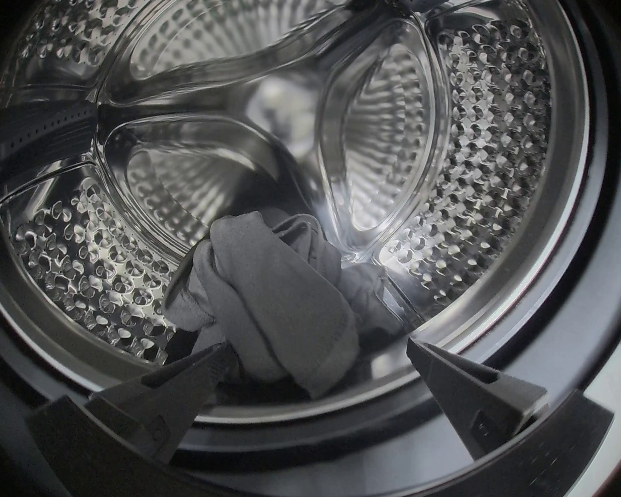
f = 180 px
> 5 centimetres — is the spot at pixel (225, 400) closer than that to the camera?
No.
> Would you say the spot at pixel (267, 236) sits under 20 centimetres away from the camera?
Yes.
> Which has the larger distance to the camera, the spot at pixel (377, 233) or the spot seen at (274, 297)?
spot at pixel (377, 233)
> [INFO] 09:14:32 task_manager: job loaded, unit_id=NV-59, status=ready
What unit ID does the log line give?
The unit ID in the log line is NV-59.
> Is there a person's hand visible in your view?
No, there isn't.
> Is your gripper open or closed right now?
My gripper is open, with its two fingers spread apart.
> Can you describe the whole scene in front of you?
I'm looking into a shiny metal drum, like that of a washing machine, with a textured wall and a spoked back. A bundle of grey fabric lies at the bottom of it. My two dark gripper fingers reach in from the lower part of the view.
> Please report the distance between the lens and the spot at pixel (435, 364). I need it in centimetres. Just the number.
6.4
